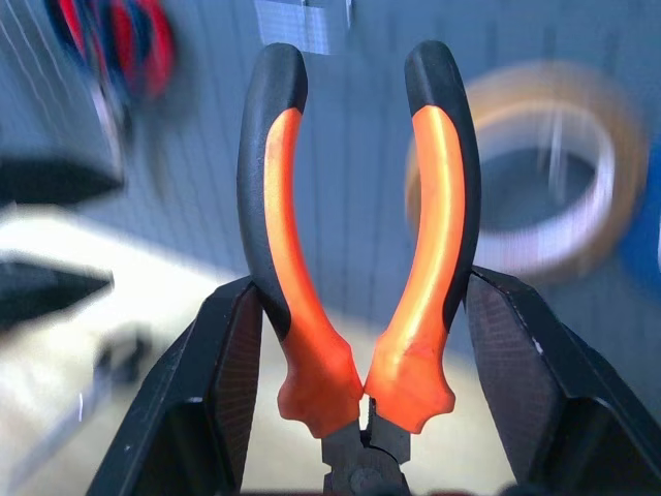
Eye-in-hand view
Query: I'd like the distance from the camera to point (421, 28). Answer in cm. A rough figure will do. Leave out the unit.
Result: 19
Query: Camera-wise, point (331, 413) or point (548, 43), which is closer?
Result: point (331, 413)
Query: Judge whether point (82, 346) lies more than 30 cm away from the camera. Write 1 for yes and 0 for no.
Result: 1
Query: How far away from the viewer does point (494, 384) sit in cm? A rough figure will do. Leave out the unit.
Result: 9
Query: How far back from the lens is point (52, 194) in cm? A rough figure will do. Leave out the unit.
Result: 19
